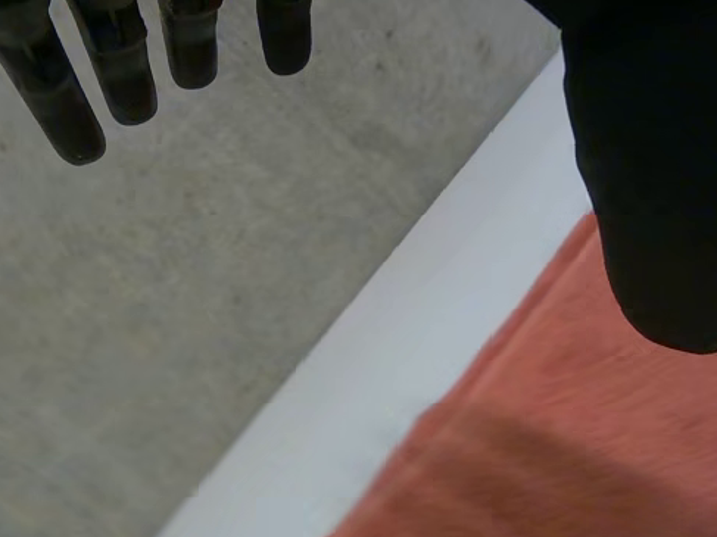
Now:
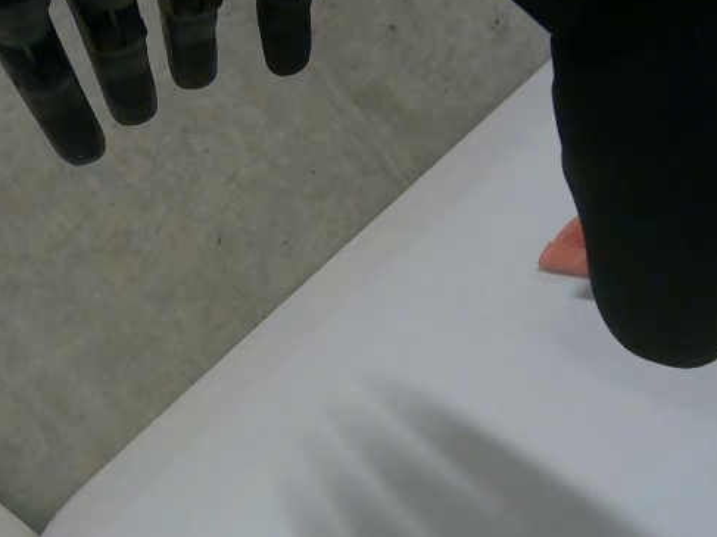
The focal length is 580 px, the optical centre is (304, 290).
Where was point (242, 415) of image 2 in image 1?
[289, 483]
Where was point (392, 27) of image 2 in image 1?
[379, 65]
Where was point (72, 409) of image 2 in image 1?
[109, 493]
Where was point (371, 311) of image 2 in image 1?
[408, 357]
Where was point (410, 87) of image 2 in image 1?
[405, 121]
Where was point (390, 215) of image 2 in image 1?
[405, 251]
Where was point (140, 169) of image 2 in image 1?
[149, 240]
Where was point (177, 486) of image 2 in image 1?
out of view
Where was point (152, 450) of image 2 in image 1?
[198, 527]
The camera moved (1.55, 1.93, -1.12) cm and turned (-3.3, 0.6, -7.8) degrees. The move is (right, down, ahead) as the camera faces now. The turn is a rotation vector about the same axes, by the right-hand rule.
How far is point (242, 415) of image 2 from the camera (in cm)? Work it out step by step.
Match in image 1: (289, 483)
Lens distortion: small
Corrected for the turn = (289, 483) rotated by (3.3, -0.6, 7.8) degrees = (260, 443)
Shift in y = 443 - 415 = 28 px
Pixels from centre = 443 - 290 = 153 px
Depth = (focal length × move down - pixels from centre × move ahead) / shift = (580 × 1.93 - 153 × (-1.12)) / 28 = (1119.4 - (-171.36)) / 28 = 1290.76 / 28 = 46.1 cm
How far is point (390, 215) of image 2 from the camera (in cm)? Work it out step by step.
Match in image 1: (405, 251)
Lens distortion: small
Corrected for the turn = (405, 251) rotated by (3.3, -0.6, 7.8) degrees = (406, 231)
Shift in x = 406 - 390 = 16 px
Pixels from centre = 406 - 304 = 102 px
Depth = (focal length × move right - pixels from centre × move ahead) / shift = (580 × 1.55 - 102 × (-1.12)) / 16 = (899 - (-114.24)) / 16 = 1013.24 / 16 = 63.3 cm
